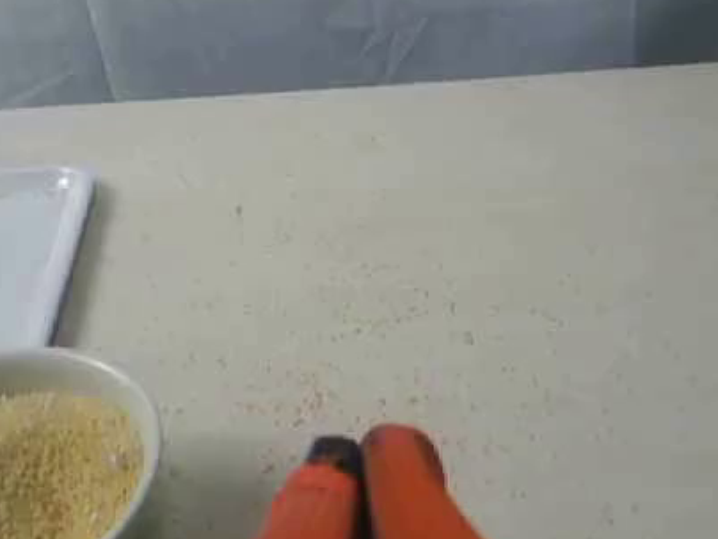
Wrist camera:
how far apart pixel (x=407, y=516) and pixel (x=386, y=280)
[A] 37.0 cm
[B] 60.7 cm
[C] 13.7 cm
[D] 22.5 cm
[A]

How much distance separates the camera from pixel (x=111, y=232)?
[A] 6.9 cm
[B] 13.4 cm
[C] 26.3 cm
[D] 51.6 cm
[D]

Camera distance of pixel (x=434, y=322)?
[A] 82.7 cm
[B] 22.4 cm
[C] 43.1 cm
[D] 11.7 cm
[C]

